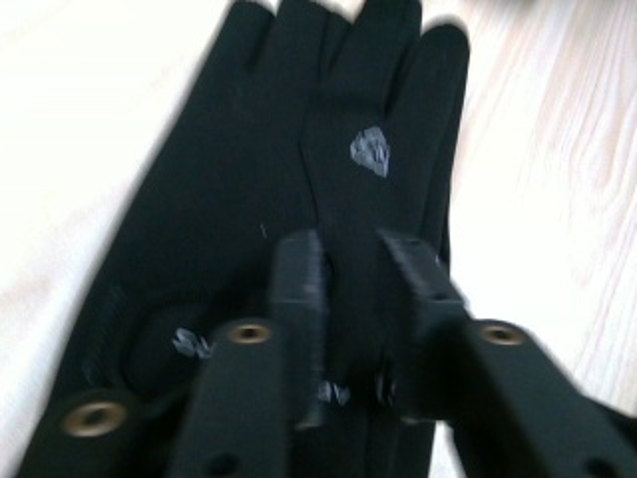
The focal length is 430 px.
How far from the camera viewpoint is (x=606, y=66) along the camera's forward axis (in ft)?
0.76

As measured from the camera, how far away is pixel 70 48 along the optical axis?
0.582 ft

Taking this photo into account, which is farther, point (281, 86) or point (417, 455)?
point (281, 86)

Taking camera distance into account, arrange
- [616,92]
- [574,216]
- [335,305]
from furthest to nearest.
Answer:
[616,92] > [574,216] > [335,305]

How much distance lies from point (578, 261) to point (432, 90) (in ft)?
0.31

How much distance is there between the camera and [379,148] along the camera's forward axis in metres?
0.18

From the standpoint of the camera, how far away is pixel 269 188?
16.5 centimetres

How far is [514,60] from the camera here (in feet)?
0.73

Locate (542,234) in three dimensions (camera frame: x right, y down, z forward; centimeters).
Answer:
(9.3, -0.2, 18.1)

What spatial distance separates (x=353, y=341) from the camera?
0.447ft

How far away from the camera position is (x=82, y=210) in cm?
15.1

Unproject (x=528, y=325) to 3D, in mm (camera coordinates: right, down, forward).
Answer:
(79, 33, 163)

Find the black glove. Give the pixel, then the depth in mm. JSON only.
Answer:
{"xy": [287, 188], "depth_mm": 166}

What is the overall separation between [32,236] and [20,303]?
24 millimetres

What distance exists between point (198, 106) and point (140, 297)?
8.4cm

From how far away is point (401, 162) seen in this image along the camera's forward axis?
0.18 m

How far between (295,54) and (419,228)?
96 mm

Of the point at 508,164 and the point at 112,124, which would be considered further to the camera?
the point at 508,164
